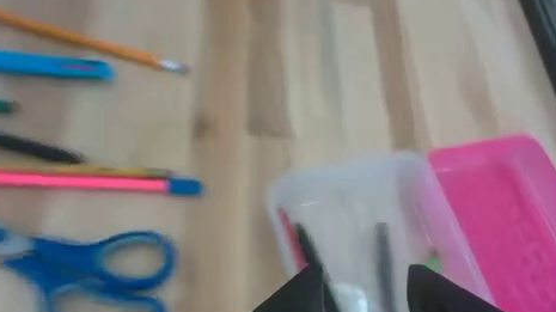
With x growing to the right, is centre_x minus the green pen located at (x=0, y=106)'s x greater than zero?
yes
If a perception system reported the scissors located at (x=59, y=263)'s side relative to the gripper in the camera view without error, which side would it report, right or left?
left
